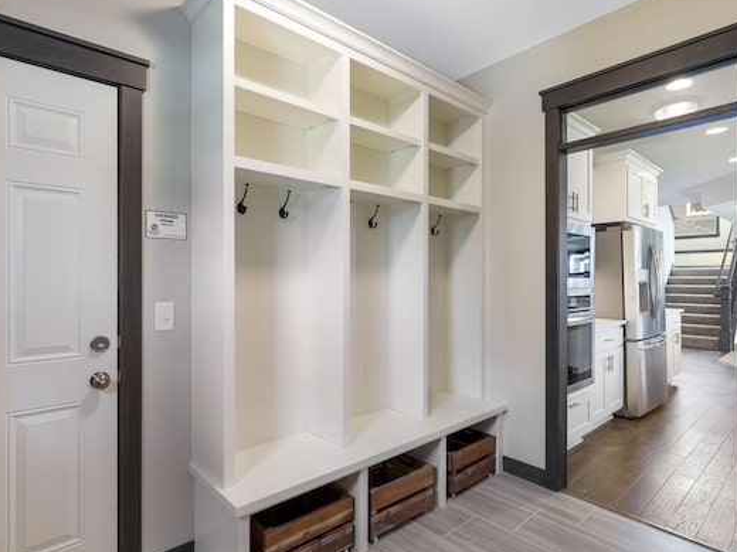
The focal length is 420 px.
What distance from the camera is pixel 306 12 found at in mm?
1939

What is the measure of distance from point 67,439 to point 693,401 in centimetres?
540

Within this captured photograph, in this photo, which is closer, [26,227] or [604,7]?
[26,227]

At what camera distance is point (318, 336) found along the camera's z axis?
227 cm

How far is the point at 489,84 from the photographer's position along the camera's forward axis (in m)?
2.94

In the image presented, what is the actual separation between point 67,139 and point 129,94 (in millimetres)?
316

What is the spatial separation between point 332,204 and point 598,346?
2.64 metres

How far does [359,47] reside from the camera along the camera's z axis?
2.17 meters

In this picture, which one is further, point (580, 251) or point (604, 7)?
point (580, 251)

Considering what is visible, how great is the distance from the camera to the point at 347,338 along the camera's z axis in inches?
84.4

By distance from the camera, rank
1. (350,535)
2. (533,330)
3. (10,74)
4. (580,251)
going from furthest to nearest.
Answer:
1. (580,251)
2. (533,330)
3. (350,535)
4. (10,74)

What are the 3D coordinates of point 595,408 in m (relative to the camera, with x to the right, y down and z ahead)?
(1.87, 1.09, 3.47)

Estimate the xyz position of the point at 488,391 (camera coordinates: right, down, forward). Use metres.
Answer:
(0.83, 0.80, 2.93)

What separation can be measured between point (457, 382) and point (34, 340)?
2.45m

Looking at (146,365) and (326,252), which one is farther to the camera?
(326,252)

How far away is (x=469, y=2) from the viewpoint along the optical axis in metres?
2.23

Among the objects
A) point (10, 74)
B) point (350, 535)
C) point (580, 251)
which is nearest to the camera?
point (10, 74)

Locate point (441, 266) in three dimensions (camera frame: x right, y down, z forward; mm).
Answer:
(536, -67, 3098)

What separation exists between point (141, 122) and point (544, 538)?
8.91 feet

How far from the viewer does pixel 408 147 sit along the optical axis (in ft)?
8.46

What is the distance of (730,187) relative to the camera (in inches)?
227

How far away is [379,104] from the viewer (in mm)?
2689

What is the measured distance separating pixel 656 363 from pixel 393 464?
316cm
